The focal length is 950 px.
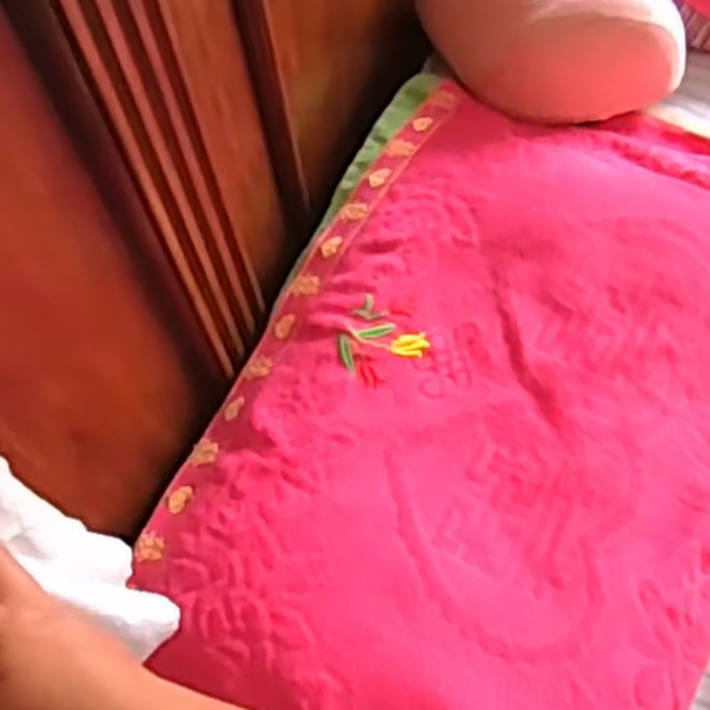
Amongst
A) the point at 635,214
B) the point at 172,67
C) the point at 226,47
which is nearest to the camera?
the point at 172,67

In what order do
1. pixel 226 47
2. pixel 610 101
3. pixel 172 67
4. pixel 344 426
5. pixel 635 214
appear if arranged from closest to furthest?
pixel 172 67 < pixel 226 47 < pixel 344 426 < pixel 635 214 < pixel 610 101

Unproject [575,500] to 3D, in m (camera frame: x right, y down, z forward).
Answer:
(0.160, 0.105, 0.673)

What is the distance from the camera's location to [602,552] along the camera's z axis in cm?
65.2

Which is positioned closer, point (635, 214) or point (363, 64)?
point (635, 214)

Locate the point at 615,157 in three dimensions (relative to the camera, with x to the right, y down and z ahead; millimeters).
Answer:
(234, -175, 833)

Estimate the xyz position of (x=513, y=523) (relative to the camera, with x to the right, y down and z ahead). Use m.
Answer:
(0.114, 0.120, 0.666)

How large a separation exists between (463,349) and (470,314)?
3.0cm

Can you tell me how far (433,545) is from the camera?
2.135 feet

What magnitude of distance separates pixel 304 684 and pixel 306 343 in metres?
0.256

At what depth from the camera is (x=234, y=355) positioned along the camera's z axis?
0.757 meters

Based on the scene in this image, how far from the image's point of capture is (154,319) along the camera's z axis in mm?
632

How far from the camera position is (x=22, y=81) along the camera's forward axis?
451mm

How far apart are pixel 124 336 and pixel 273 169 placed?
0.706 feet

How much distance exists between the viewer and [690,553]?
2.197ft

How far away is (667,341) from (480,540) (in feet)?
0.745

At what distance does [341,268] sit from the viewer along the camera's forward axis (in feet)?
2.530

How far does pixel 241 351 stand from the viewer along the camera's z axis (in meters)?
0.770

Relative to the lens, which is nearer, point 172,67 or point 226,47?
point 172,67

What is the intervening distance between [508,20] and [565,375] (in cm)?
32.9

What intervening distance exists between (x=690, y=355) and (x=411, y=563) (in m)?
0.285

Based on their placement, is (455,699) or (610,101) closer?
(455,699)

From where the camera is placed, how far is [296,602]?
626mm
